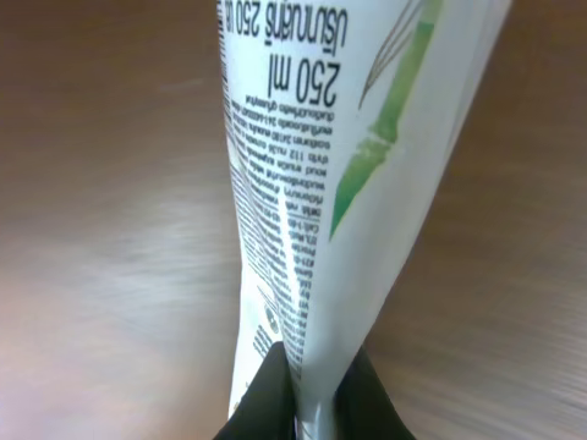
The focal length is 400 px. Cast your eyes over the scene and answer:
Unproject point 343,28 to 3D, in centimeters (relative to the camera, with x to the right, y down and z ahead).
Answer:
(1.0, -3.8, 7.7)

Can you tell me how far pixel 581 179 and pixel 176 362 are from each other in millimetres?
162

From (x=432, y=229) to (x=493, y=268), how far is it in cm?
1.8

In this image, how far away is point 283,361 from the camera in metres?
0.08

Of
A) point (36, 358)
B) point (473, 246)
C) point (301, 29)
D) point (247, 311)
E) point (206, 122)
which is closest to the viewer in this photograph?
point (301, 29)

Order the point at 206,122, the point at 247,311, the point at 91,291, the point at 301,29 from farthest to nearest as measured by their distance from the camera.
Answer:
the point at 91,291 > the point at 247,311 > the point at 206,122 > the point at 301,29

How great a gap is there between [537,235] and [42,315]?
0.23 metres

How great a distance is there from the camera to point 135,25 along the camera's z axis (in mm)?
118

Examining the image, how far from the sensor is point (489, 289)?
0.10 metres

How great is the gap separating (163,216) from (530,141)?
11.6 cm

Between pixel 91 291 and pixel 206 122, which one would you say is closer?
pixel 206 122

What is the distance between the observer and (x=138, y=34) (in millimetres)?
119

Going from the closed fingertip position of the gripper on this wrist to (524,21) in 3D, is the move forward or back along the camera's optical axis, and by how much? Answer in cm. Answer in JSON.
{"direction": "back", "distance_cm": 1.7}

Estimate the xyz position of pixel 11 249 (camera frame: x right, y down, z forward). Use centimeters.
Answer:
(-13.5, 1.4, 19.6)

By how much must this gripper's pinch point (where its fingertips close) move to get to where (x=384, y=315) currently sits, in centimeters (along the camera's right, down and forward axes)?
(2.3, -0.5, 2.4)

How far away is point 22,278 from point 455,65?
215 mm

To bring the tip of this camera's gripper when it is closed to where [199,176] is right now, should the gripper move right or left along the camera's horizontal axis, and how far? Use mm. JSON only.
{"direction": "left", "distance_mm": 34}

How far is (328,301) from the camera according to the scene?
9.4 centimetres

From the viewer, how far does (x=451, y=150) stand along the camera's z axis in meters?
0.09

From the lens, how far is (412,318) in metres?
0.12

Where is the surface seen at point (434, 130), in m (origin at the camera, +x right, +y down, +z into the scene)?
(0.033, -0.021, 0.089)

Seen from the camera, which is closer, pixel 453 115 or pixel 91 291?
pixel 453 115

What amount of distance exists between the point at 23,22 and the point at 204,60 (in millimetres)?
73

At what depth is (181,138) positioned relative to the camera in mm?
126

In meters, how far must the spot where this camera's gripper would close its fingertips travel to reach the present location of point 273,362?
0.02

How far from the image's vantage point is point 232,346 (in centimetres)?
15.4

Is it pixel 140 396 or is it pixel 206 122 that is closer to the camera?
pixel 206 122
